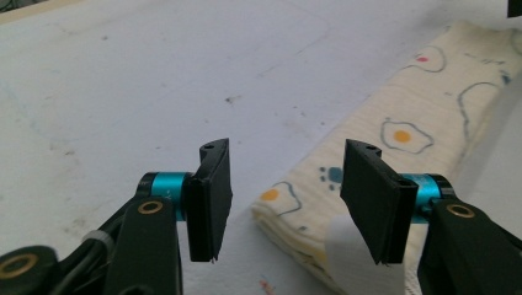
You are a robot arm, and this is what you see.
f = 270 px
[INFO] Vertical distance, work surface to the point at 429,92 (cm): 1.8
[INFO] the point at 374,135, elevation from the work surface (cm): 1.7
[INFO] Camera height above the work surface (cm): 14.5
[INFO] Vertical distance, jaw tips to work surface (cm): 5.1
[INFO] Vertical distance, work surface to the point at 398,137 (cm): 1.7
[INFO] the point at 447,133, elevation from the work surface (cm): 1.7
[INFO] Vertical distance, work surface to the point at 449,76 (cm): 1.9
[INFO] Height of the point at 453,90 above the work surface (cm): 1.8
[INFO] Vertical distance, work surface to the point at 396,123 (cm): 1.8
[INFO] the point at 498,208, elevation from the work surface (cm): 0.0
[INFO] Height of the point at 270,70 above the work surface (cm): 0.0
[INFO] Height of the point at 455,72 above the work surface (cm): 1.8
